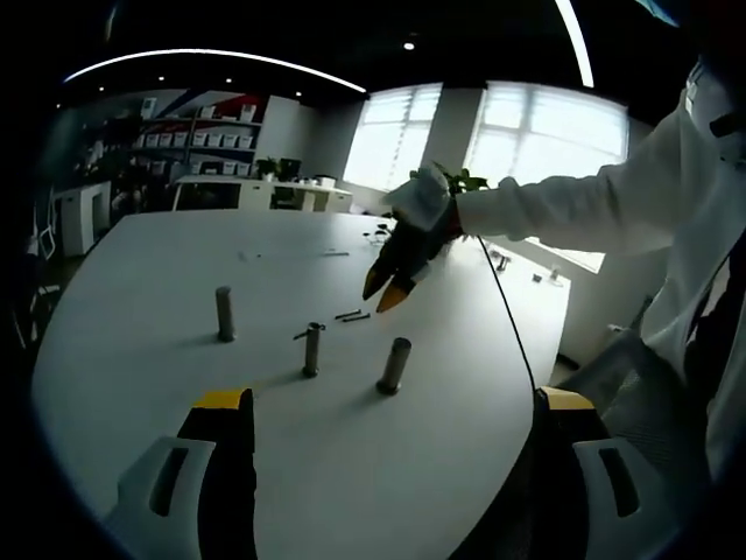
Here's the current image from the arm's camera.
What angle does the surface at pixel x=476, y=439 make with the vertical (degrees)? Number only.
90
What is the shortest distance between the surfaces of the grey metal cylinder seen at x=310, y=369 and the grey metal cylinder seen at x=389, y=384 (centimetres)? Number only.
7
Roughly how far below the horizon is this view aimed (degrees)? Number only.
22
